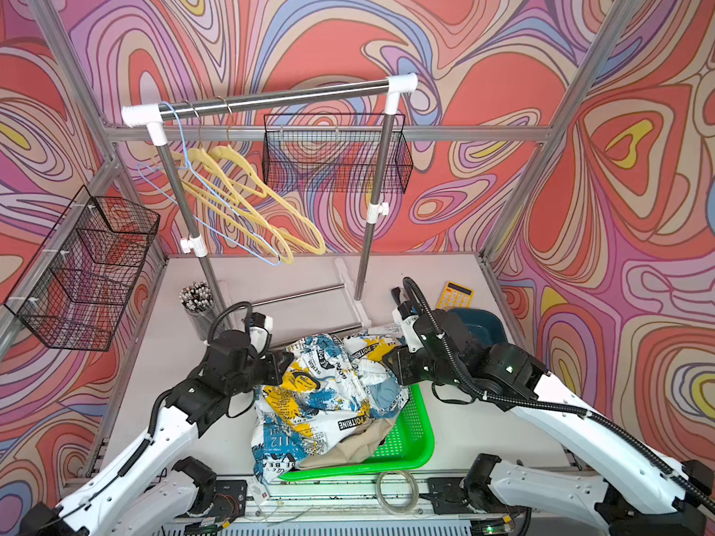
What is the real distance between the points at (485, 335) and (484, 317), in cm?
6.0
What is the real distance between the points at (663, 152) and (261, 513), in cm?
107.2
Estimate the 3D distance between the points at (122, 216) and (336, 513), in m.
0.944
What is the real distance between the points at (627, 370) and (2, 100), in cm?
132.2
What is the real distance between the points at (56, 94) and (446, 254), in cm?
123.2
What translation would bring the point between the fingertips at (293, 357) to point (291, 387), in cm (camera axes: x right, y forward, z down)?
-0.2, -3.4, 5.8
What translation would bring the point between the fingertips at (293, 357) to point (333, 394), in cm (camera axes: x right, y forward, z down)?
8.8, -1.5, 7.8
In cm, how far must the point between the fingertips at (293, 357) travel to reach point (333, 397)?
12.6
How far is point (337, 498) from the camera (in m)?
0.761
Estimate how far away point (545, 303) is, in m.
0.971
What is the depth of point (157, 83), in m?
0.834
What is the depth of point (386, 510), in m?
0.727
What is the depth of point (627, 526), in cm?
42.8
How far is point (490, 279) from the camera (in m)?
1.211
